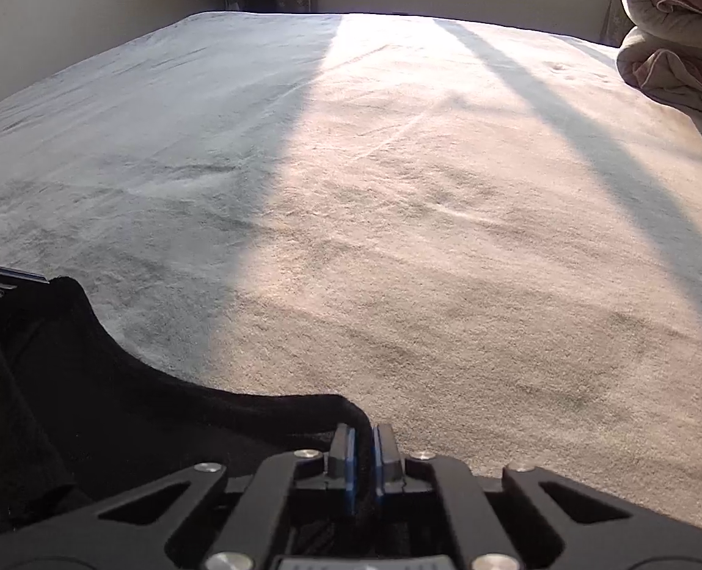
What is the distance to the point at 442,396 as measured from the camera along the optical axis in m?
0.17

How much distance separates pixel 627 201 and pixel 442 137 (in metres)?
0.17

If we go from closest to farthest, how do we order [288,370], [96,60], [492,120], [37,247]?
[288,370], [37,247], [492,120], [96,60]

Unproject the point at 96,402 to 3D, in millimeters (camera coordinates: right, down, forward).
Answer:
(-101, 44, 155)

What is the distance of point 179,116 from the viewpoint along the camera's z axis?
0.48 m

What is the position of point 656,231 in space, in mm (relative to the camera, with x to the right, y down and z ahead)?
(208, -41, 260)

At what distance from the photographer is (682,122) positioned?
1.533 feet

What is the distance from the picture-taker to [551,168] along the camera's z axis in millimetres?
329

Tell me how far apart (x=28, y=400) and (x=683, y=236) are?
15.51 inches

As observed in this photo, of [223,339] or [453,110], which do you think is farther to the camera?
[453,110]

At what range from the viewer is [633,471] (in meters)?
0.14

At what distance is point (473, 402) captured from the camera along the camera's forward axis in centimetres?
17.2

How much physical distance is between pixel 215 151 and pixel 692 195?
417mm

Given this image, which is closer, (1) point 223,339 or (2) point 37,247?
(1) point 223,339

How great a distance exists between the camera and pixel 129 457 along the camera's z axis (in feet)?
0.45

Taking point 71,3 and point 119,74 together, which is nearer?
point 119,74

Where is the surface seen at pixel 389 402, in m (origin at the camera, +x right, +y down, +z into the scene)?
(0.015, 0.046, 0.175)

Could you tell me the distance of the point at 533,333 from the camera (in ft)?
0.65

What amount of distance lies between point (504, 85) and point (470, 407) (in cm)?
49.9

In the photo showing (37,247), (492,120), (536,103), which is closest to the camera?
(37,247)

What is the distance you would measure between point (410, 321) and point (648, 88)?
2.218ft

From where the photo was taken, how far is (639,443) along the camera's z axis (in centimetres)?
14.8

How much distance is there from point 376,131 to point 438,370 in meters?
0.27
